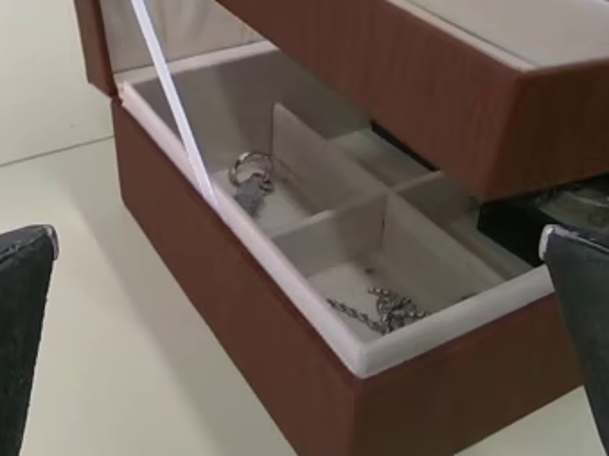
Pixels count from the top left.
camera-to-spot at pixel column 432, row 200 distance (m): 0.275
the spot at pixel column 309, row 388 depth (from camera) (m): 0.190
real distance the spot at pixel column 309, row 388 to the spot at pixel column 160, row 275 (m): 0.100
